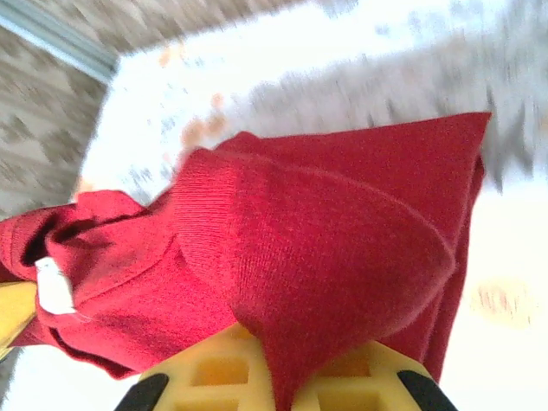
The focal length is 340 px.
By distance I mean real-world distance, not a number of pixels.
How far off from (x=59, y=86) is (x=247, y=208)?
71.1 centimetres

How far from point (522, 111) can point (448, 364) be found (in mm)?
177

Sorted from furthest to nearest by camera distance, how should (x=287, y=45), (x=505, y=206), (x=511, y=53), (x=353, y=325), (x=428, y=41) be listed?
(x=287, y=45) → (x=428, y=41) → (x=511, y=53) → (x=505, y=206) → (x=353, y=325)

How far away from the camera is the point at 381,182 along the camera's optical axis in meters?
0.236

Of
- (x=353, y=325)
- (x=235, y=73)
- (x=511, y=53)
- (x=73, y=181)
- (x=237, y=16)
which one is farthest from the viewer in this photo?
(x=73, y=181)

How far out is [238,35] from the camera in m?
0.432

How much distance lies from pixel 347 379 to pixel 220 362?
0.027 meters

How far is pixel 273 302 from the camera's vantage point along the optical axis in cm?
6.3

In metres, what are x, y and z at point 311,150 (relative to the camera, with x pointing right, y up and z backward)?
(0.031, 0.046, -0.282)

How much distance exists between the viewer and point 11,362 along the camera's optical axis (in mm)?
562

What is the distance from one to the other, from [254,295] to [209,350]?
18mm

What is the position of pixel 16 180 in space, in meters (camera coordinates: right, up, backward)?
(-0.448, 0.044, -0.588)

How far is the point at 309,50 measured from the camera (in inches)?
13.93

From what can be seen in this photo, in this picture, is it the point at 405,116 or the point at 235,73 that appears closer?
the point at 405,116

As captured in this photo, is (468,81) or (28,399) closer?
(468,81)

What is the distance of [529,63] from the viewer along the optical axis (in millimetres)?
231

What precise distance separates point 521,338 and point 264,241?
0.210m

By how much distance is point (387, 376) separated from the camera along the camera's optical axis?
0.201ft

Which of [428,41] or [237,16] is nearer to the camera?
[428,41]

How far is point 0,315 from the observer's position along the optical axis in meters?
0.179

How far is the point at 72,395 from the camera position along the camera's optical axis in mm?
442

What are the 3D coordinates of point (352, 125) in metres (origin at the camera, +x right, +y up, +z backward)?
(0.070, 0.072, -0.301)

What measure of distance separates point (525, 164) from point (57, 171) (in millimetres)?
710
